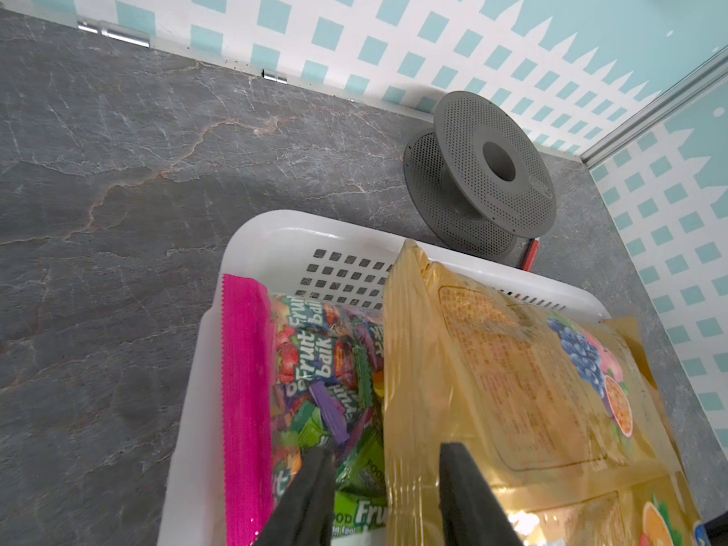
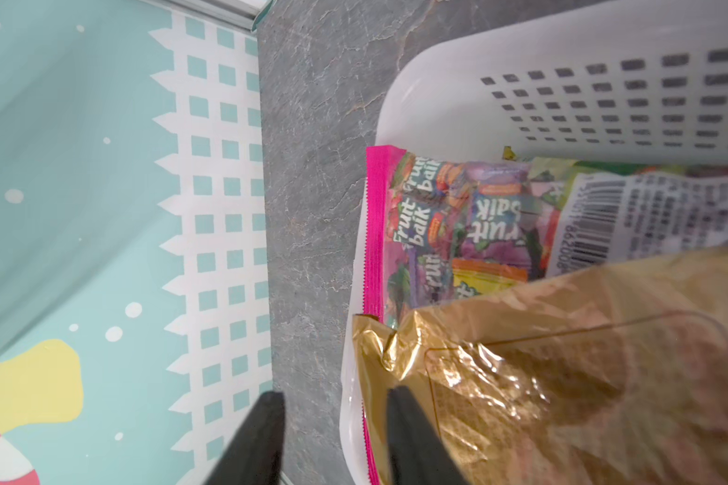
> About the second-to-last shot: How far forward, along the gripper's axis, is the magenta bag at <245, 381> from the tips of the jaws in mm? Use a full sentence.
The axial distance from the jaws to the magenta bag at <245, 381> is 47 mm.
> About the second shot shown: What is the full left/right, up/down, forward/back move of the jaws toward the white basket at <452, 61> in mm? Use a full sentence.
The displacement from the fingertips to the white basket at <452, 61> in the end-effector frame is 57 mm right, 91 mm up and 112 mm forward.
